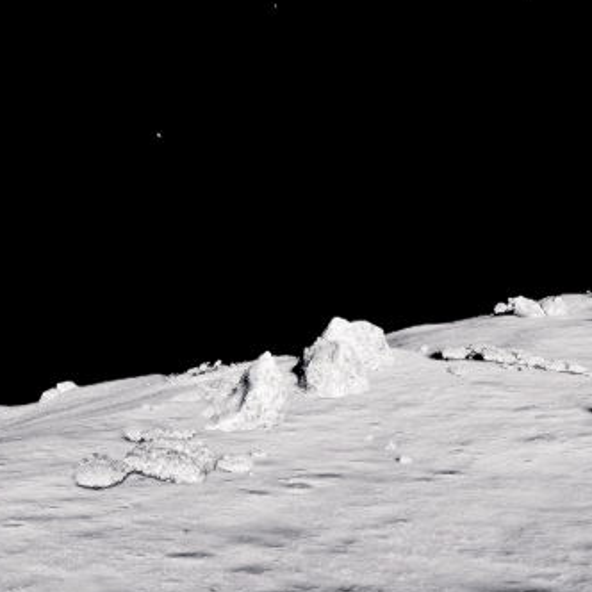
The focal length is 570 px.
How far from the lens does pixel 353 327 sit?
2555 centimetres

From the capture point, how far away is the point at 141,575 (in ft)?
28.2

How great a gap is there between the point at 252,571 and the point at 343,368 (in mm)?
13624

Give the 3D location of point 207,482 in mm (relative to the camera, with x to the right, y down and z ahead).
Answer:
(-2219, 4575, 13729)

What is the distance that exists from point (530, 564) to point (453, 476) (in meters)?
4.92

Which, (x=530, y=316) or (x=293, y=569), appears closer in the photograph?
(x=293, y=569)

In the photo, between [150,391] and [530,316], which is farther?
[530,316]

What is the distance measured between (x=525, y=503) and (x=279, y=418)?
838cm

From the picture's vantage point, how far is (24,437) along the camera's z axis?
18.9 metres

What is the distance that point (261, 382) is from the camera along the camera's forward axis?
19189mm

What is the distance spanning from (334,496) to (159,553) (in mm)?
4779

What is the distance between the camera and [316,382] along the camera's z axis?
2271 centimetres

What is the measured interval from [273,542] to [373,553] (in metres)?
1.72

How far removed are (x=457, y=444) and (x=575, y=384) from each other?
27.0 feet

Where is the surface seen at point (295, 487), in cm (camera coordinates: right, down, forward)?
(-12, 456, 1364)

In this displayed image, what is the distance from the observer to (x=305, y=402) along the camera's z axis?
72.1ft

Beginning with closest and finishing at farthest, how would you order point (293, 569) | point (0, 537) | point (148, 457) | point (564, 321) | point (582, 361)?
1. point (293, 569)
2. point (0, 537)
3. point (148, 457)
4. point (582, 361)
5. point (564, 321)

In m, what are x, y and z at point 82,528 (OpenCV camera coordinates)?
(-4.15, 4.55, 10.56)

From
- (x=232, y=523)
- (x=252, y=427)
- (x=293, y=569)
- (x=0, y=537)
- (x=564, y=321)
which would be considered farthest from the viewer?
(x=564, y=321)

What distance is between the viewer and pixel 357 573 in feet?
30.3

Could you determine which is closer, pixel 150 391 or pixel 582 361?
pixel 582 361

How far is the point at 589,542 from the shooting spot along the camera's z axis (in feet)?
35.2

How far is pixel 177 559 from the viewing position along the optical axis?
30.6ft
